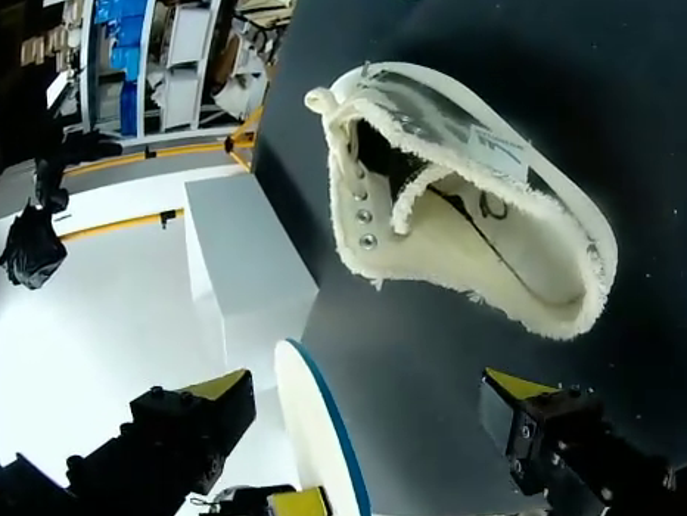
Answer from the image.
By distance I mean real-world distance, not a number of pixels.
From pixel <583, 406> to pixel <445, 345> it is 0.20 metres.
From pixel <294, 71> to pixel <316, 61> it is 0.06 metres.
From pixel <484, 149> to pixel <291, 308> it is 0.35 metres.
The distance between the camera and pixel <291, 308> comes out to 0.43 metres.
